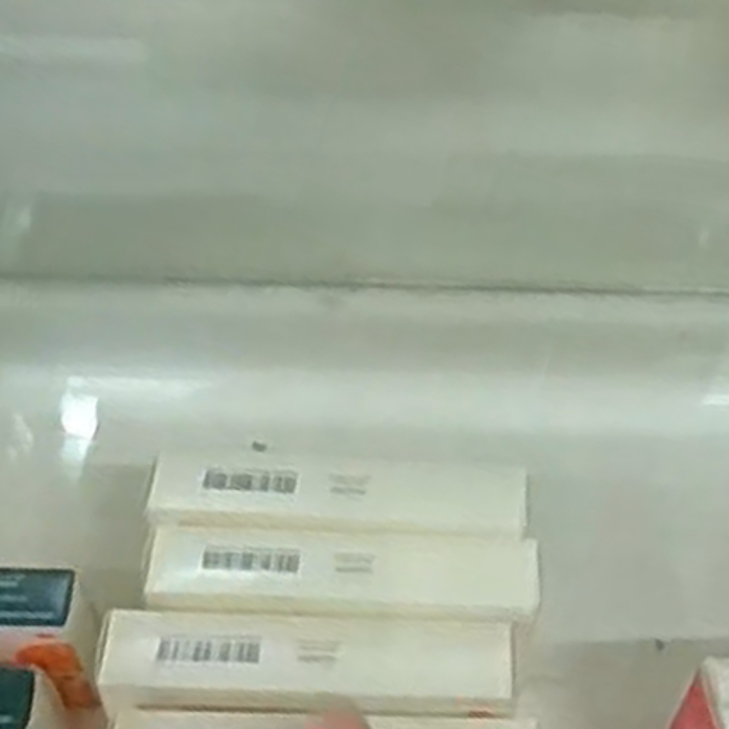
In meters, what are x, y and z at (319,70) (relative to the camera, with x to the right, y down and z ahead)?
(-0.031, -0.204, 0.889)

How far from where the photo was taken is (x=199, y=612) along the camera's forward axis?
477mm

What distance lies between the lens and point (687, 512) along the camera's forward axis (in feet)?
2.188

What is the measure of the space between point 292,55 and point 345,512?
1.536 feet

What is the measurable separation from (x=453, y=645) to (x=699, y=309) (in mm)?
318

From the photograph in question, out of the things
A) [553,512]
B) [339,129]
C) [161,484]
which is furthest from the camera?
[339,129]

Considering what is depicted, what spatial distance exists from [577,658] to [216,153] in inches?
19.26

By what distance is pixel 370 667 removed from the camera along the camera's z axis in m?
0.468

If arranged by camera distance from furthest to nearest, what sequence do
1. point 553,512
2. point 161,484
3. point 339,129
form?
point 339,129
point 553,512
point 161,484

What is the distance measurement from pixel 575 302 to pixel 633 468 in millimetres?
103

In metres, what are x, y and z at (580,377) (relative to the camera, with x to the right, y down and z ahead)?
(0.119, 0.007, 0.692)

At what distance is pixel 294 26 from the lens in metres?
0.871

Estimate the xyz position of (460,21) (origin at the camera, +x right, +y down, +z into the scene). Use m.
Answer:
(0.066, -0.233, 0.866)

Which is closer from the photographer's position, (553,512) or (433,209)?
(553,512)

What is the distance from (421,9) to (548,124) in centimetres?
12.1

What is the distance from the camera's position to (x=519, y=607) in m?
0.484

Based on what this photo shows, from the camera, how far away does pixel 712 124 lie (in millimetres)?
911

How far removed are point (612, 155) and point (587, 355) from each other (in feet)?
0.855

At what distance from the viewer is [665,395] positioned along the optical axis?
2.264 feet

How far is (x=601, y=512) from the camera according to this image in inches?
26.09

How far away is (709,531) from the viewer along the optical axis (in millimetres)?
664

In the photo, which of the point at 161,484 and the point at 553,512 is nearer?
the point at 161,484
